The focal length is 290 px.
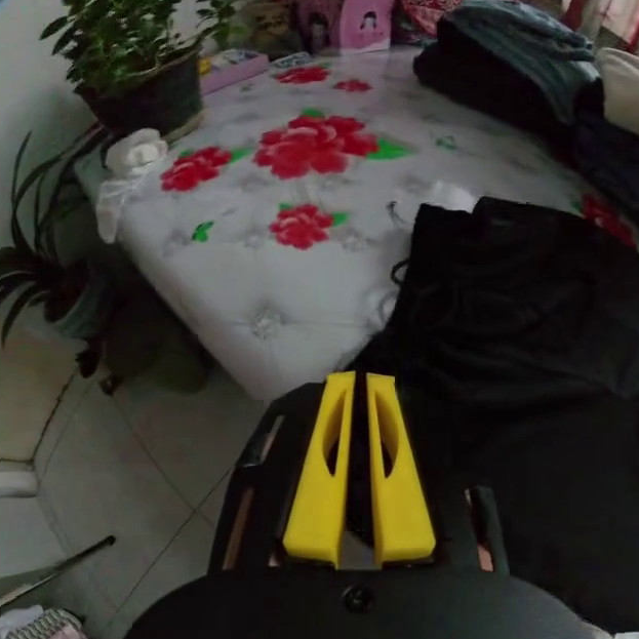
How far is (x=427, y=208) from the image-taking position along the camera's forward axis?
1.032 feet

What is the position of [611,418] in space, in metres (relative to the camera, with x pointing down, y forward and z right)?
(0.095, 0.196, 0.321)

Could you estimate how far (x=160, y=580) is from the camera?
0.806 m

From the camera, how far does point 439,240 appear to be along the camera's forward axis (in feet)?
0.973

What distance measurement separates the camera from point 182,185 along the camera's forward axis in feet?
1.451

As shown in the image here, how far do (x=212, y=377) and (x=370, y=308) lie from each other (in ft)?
3.353

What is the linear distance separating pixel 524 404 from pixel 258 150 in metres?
0.533

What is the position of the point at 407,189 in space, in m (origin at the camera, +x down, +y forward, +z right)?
(-0.188, 0.379, 0.116)

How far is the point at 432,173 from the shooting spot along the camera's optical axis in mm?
392

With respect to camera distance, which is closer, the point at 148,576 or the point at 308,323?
the point at 308,323

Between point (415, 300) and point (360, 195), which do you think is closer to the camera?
point (415, 300)

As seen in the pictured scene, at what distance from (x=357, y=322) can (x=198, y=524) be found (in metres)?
1.122

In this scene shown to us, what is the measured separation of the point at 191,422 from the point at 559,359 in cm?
121.9

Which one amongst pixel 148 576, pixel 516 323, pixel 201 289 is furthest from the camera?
pixel 148 576

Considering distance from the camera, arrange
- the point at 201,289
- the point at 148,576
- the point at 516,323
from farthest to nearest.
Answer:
the point at 148,576 > the point at 201,289 > the point at 516,323

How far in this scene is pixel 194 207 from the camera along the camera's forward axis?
0.407 m

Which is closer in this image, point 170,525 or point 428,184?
point 428,184

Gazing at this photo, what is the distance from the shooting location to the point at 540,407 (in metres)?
0.217

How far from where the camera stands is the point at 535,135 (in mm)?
455

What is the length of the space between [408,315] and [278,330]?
0.132 m

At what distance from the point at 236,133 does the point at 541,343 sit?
23.75 inches

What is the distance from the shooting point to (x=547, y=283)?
276 mm

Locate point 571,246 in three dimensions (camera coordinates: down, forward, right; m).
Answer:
(-0.115, 0.284, 0.323)
